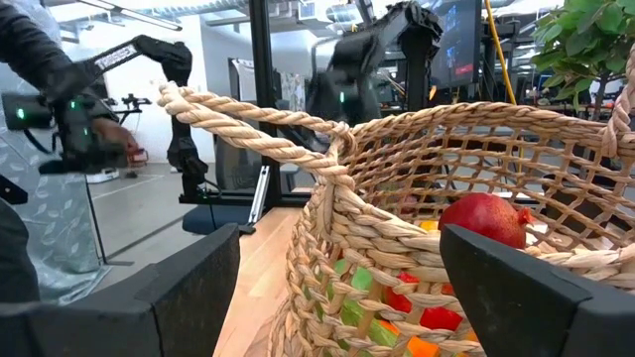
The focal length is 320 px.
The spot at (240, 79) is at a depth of 4952 mm.
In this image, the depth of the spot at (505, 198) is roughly 400 mm.
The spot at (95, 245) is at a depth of 2227 mm.
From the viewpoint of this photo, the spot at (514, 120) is 327 mm away.
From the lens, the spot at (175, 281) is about 65 mm away.
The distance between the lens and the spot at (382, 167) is 377 mm.
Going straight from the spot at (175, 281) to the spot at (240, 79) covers 5255 mm.
